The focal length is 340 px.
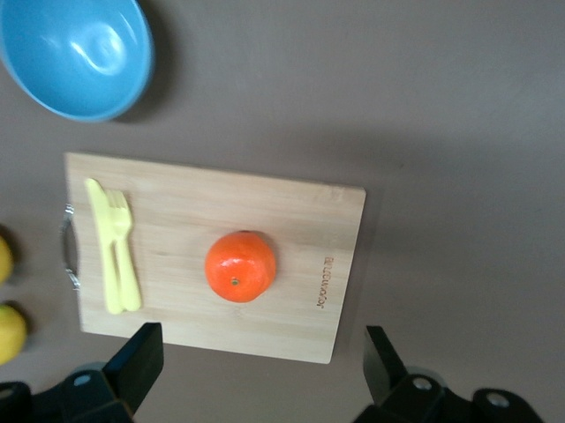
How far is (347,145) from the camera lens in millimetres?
370

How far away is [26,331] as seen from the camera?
0.464m

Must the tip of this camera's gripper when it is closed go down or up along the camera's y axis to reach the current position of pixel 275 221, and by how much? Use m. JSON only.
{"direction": "up", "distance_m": 0.055}

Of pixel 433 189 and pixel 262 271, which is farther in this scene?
pixel 433 189

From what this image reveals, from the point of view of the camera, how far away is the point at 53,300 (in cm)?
44.6

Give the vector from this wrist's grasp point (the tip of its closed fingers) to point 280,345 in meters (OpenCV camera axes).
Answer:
(0.004, 0.107, 0.280)

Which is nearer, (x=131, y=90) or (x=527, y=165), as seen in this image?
(x=131, y=90)

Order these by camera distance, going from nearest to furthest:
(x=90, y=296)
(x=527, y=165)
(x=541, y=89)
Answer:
(x=541, y=89) < (x=527, y=165) < (x=90, y=296)

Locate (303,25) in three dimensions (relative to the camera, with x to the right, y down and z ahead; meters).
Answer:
(0.018, -0.187, 0.333)

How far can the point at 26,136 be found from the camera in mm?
376

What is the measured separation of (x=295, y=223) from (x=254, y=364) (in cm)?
21.8

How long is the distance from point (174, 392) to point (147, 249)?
23.2 centimetres

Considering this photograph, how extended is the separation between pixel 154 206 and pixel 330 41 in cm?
25.7

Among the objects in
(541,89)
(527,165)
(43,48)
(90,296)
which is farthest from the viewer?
(90,296)

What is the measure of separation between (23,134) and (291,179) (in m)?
0.302

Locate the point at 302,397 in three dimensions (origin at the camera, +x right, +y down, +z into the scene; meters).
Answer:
(0.024, 0.260, 0.485)

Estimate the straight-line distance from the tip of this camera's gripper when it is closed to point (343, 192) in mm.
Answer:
240

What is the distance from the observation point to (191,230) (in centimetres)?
39.5

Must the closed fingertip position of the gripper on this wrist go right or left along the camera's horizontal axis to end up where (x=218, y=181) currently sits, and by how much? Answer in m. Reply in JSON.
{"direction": "left", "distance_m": 0.063}

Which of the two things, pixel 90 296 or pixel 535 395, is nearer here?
pixel 90 296

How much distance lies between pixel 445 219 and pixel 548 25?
210 mm

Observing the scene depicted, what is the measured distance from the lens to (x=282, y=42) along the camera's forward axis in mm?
339

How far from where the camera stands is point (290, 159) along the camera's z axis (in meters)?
0.377

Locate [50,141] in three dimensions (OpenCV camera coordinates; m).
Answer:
(-0.261, -0.082, 0.378)

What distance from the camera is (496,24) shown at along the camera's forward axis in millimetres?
328

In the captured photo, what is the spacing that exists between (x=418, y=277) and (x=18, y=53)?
1.551ft

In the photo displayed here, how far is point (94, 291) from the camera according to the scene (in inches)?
16.80
